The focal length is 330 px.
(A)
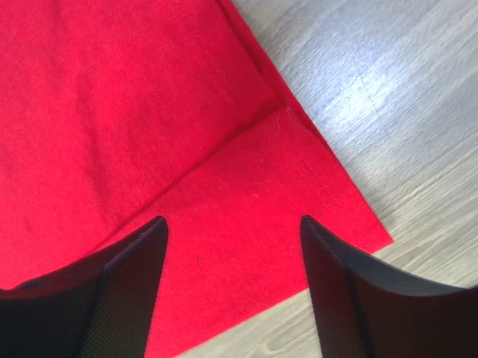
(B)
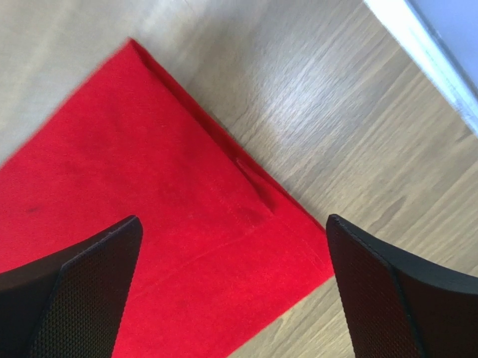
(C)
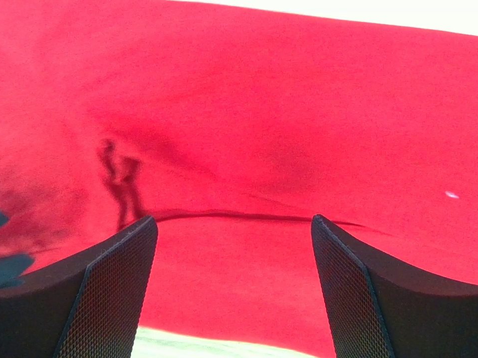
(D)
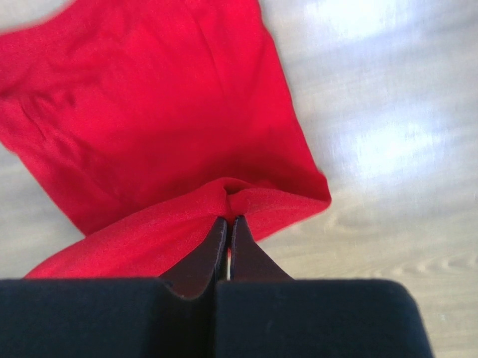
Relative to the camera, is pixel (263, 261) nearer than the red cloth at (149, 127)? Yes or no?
Yes

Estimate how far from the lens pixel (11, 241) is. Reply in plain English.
The camera sees pixel (11, 241) at a depth of 14.2 inches.

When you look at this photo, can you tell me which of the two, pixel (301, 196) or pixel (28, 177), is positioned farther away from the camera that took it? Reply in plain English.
Of pixel (301, 196) and pixel (28, 177), the one farther from the camera is pixel (28, 177).

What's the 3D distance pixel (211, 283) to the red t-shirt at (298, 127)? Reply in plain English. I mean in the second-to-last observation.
Between pixel (211, 283) and the red t-shirt at (298, 127), the distance is 5.2 inches.

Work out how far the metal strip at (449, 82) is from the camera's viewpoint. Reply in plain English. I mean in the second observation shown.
Along the camera's viewing axis, the metal strip at (449, 82) is 7.7 inches out.

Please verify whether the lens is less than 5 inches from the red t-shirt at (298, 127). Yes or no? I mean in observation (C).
No

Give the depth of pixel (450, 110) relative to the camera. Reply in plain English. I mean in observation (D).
Pixel (450, 110) is at a depth of 9.8 inches.

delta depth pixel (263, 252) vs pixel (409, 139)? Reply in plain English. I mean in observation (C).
The distance from the camera to pixel (263, 252) exceeds that to pixel (409, 139) by 1.8 inches.

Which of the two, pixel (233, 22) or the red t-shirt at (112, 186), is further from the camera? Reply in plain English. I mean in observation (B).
In terms of distance to the camera, between pixel (233, 22) and the red t-shirt at (112, 186) the larger belongs to the red t-shirt at (112, 186).

